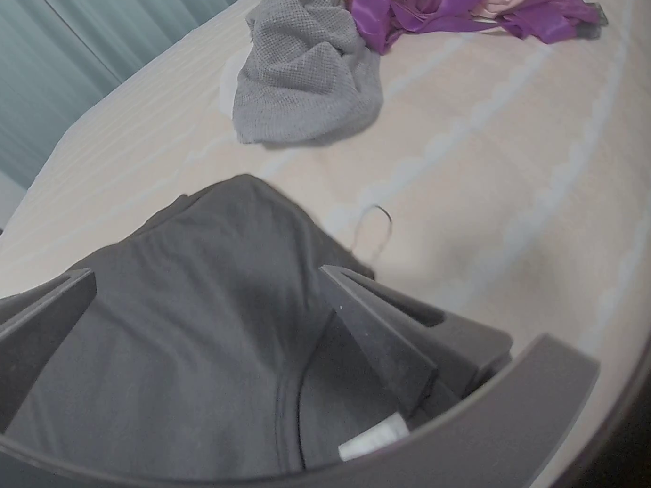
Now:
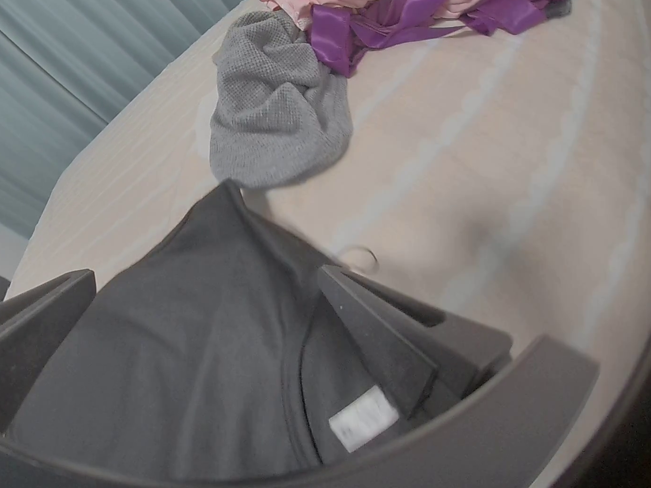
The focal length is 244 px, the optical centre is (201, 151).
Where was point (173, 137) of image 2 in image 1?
[191, 95]
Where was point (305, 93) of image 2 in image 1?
[341, 56]
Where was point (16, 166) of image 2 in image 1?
[24, 117]
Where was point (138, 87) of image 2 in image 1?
[157, 50]
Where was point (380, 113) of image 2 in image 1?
[412, 89]
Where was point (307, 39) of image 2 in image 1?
[348, 8]
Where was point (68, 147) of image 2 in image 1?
[78, 103]
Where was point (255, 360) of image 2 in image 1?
[263, 316]
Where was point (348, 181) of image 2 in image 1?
[375, 147]
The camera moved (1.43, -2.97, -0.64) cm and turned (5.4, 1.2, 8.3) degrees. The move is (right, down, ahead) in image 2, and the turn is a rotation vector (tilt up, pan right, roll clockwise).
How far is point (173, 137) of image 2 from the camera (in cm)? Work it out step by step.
In image 1: (191, 95)
Lens distortion: small
Without the rotation = (191, 95) rotated by (-5.4, -1.2, -8.3) degrees = (180, 121)
Disparity in y = 121 - 137 = -16 px
Pixels from centre = 121 - 151 = -30 px
Depth = (focal length * move down - pixels from centre * move ahead) / disparity = (244 * (-2.97) - (-30) * (-0.64)) / (-16) = (-724.68 - 19.2) / (-16) = -743.88 / (-16) = 46.5 cm
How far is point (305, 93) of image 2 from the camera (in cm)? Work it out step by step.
In image 1: (341, 56)
Lens distortion: too large to triangulate
Depth by eye: about 21.2 cm
